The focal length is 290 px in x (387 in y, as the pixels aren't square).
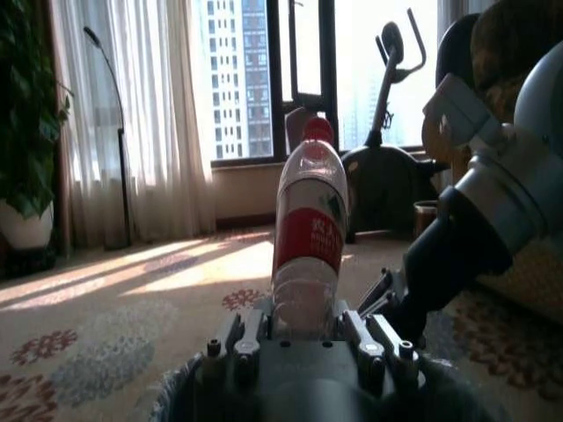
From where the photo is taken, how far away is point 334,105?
3024mm

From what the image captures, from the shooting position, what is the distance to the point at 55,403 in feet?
2.784

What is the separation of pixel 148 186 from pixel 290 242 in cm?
283.9

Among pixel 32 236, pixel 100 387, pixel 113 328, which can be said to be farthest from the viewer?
pixel 32 236

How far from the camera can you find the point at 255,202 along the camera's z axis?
9.886 ft

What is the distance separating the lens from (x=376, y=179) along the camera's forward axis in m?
2.265

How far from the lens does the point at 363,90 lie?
3101 mm

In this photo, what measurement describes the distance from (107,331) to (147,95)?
1.924 m

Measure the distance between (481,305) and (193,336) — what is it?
1176 millimetres

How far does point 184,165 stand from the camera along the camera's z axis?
269.2 centimetres

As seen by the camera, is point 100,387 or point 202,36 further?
point 202,36

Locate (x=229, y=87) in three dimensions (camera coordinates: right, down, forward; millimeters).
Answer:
(-562, -957, 2890)

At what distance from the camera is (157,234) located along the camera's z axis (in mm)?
2746

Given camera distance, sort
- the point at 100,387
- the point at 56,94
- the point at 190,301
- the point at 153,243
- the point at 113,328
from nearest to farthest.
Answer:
the point at 100,387, the point at 113,328, the point at 190,301, the point at 56,94, the point at 153,243

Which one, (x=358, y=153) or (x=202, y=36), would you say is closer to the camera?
(x=358, y=153)

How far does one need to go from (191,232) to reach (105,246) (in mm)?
768

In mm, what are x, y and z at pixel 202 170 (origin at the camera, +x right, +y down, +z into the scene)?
(-788, -309, 2752)

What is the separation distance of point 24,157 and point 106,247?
2.785 ft

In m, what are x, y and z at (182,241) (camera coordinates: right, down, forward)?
(-0.938, 0.189, 2.625)

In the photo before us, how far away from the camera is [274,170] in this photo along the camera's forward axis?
9.786ft

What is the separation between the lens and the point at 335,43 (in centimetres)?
299.5

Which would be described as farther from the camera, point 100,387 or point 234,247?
point 234,247

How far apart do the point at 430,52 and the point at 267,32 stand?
1795mm
